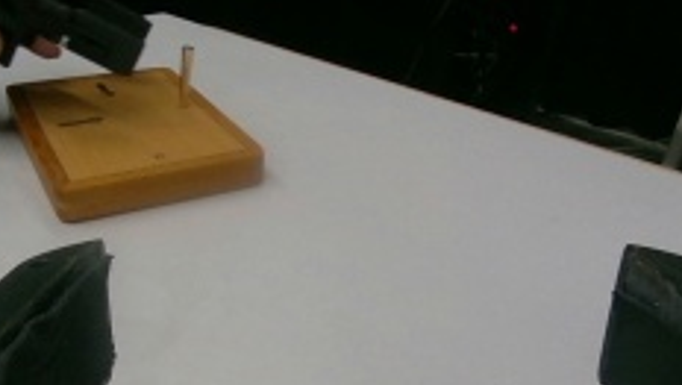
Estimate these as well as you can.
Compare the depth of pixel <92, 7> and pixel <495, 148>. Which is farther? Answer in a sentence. It's pixel <495, 148>.
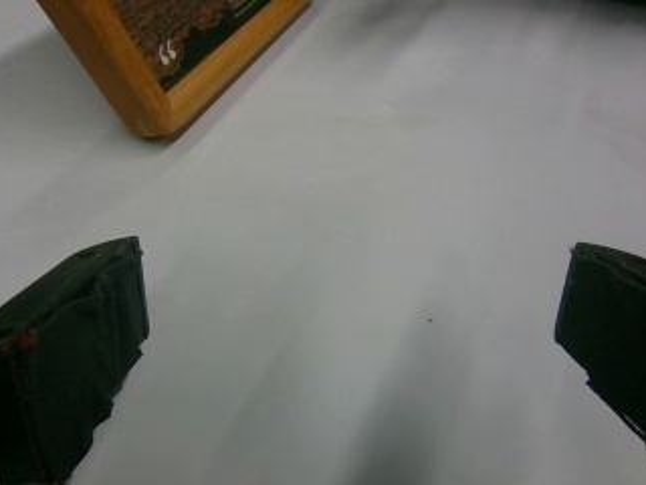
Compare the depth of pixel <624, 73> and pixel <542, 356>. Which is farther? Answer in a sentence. It's pixel <624, 73>.
